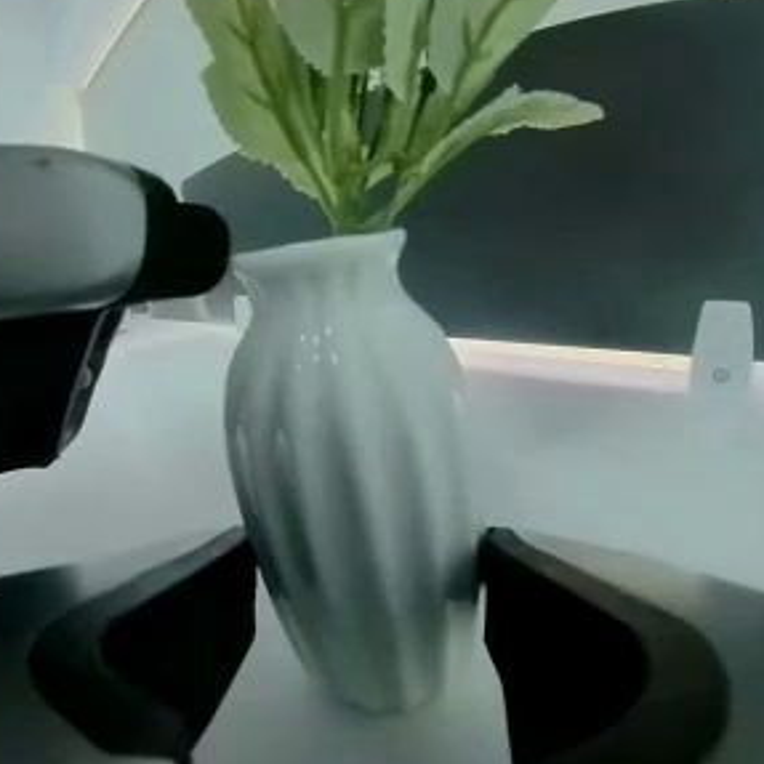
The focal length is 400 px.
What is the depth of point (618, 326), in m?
0.264
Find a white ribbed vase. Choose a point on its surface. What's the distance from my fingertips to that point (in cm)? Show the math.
Where the fingertips would meet: at (354, 525), depth ≈ 10.7 cm
White ribbed vase: at (347, 461), depth ≈ 6.6 cm
Ahead = object depth − fingertip depth = 6.6 − 10.7 = -4.1 cm
Right of the fingertips ≈ 0.2 cm
Down from the fingertips ≈ -3.2 cm
Total distance = √(ahead² + right² + down²) = √((-4.1)² + 0.2² + (-3.2)²) = 5.2 cm
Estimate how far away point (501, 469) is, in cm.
19.9
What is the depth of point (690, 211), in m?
0.212
